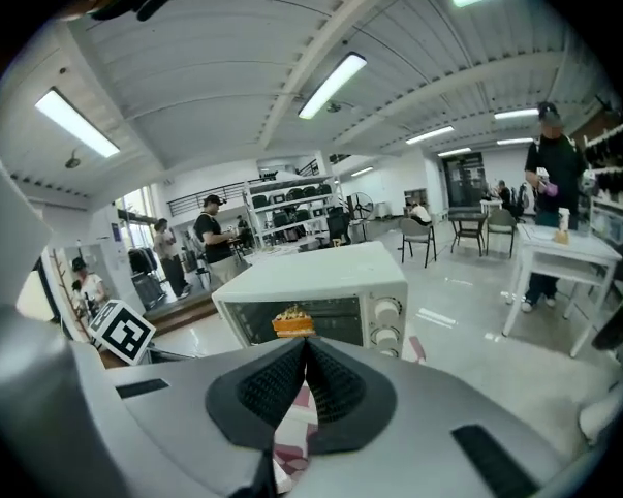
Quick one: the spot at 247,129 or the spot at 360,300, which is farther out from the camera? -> The spot at 247,129.
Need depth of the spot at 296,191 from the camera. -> 2.90 m.
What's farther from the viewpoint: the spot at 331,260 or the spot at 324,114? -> The spot at 324,114.
